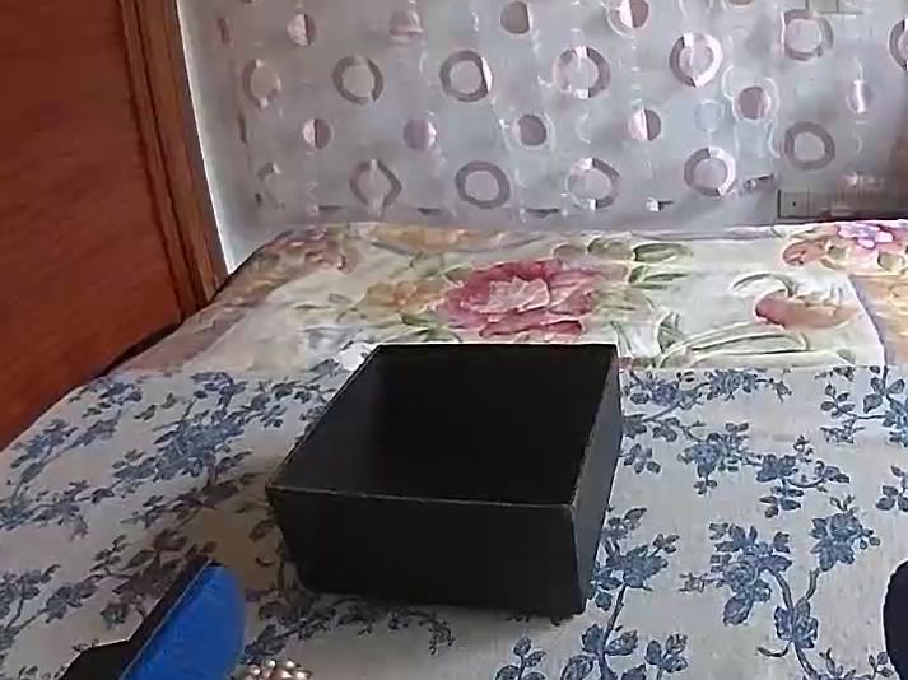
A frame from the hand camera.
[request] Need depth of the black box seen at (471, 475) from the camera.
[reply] 388 mm.
